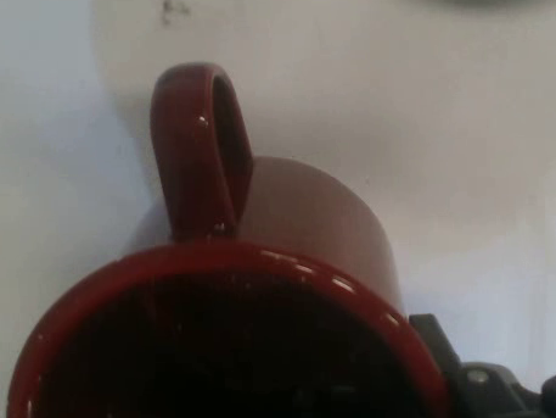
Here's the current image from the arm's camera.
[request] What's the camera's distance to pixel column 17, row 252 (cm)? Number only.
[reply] 28.8
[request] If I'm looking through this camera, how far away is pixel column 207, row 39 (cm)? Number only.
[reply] 25.8
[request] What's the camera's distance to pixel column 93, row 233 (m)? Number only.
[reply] 0.282
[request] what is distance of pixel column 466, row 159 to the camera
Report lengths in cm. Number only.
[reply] 25.7
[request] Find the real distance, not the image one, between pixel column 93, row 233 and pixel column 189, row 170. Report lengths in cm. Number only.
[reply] 15.6
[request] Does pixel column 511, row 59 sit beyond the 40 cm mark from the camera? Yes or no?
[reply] No
